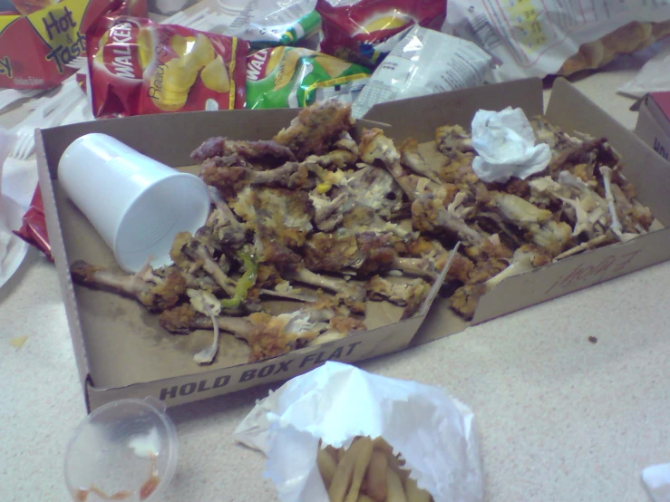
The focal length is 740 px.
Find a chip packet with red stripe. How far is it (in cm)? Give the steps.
Position in the image: (162, 69)
Edges: (88, 62), (244, 74)
Apparent size = √((244 - 88)² + (74 - 62)²) = 156 px
Real size ≈ 13.1 cm
Distance = focal length × real size / apparent size = 740 × 13.1 / 156 = 62.1 cm
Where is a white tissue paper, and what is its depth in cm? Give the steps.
Position in the image: (506, 146)
Edges: (474, 118), (537, 172)
Apparent size = √((537 - 474)² + (172 - 118)²) = 83 px
Real size ≈ 6.5 cm
Distance = focal length × real size / apparent size = 740 × 6.5 / 83 = 58.0 cm
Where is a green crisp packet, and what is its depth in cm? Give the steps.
Position in the image: (300, 78)
Edges: (247, 79), (369, 77)
Apparent size = √((369 - 247)² + (79 - 77)²) = 122 px
Real size ≈ 10.8 cm
Distance = focal length × real size / apparent size = 740 × 10.8 / 122 = 65.5 cm
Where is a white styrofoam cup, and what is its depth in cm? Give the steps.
Position in the image: (131, 197)
Edges: (63, 152), (192, 232)
Apparent size = √((192 - 63)² + (232 - 152)²) = 152 px
Real size ≈ 10.4 cm
Distance = focal length × real size / apparent size = 740 × 10.4 / 152 = 50.6 cm
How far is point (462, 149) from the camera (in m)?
0.612
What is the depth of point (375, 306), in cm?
52.2
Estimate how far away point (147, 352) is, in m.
0.481
